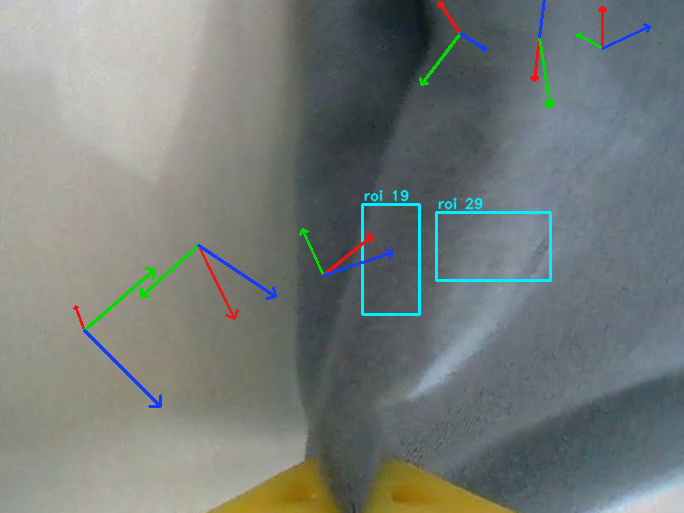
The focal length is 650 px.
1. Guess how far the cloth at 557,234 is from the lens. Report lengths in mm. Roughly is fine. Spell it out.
one hundred twenty-six millimetres
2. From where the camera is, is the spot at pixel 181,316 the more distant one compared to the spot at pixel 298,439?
no
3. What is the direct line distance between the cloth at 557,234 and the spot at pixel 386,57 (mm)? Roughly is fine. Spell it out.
fifty-two millimetres
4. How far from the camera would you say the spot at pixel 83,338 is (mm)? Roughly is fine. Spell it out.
eighty-three millimetres
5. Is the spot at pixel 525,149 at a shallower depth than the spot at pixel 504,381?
yes
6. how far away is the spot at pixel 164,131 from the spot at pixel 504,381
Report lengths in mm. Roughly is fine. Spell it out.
eighty-two millimetres
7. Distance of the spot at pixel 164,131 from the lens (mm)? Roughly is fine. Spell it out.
seventy-nine millimetres
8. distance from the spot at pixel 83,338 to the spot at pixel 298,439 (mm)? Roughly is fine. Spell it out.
forty-five millimetres
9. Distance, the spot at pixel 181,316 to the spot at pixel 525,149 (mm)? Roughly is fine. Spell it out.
fifty-eight millimetres
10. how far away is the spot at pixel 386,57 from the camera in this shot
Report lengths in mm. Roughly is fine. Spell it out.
ninety-six millimetres
